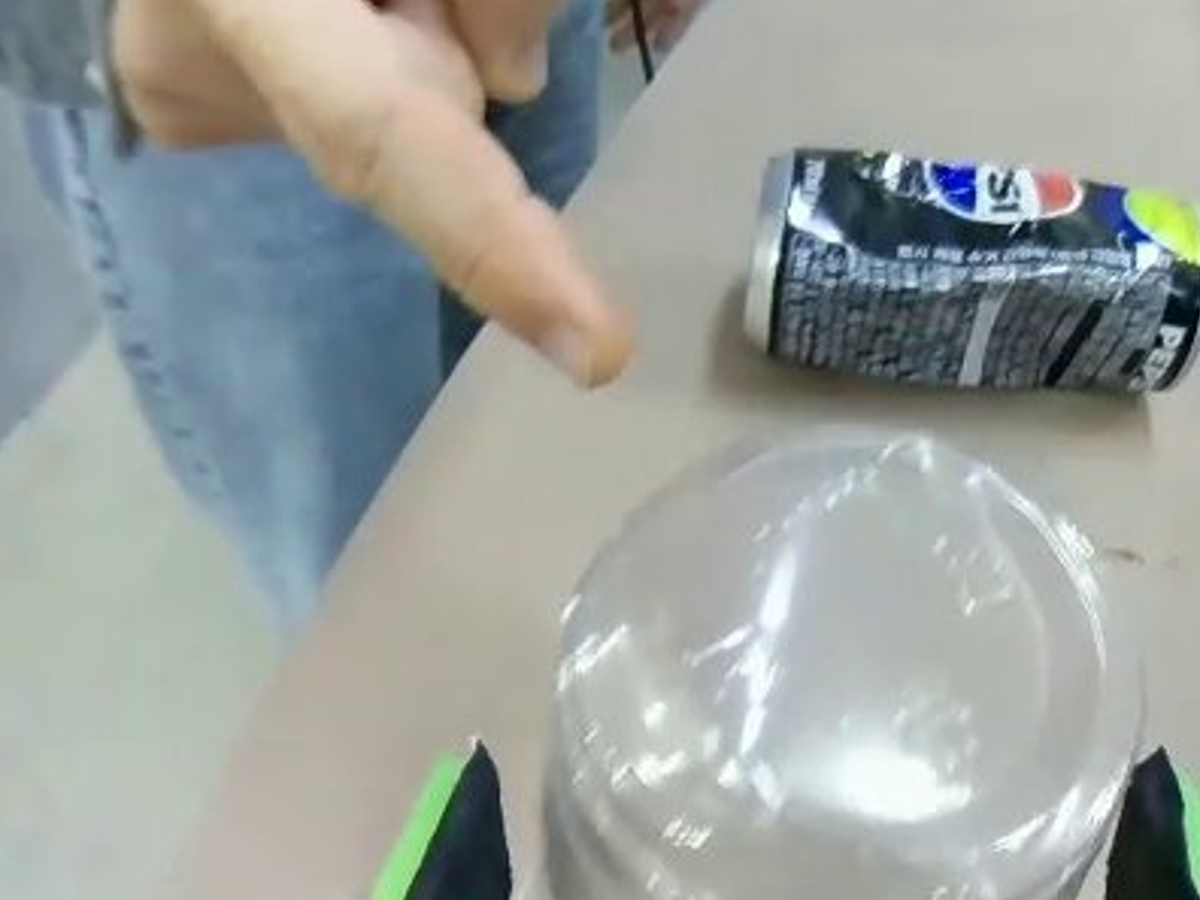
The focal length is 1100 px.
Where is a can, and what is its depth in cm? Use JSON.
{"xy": [928, 271], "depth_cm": 24.5}
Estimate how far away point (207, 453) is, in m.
0.532
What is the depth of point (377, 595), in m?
0.221
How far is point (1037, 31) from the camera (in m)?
0.418
